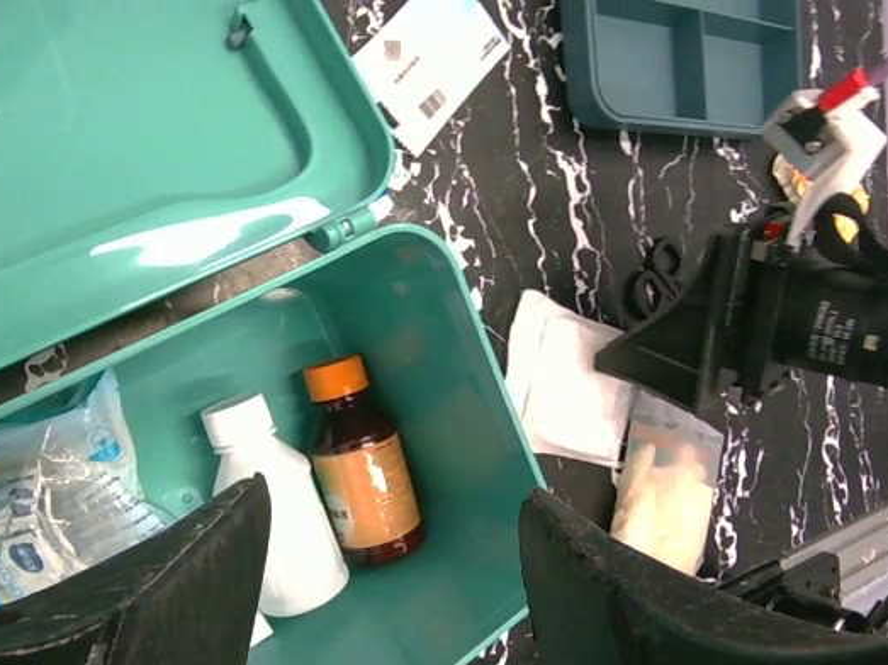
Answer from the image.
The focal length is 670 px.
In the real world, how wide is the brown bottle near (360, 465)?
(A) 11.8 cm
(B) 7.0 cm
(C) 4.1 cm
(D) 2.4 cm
(C)
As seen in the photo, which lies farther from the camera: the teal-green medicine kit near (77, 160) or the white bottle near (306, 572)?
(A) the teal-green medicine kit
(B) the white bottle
(B)
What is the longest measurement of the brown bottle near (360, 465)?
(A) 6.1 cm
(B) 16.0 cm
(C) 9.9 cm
(C)
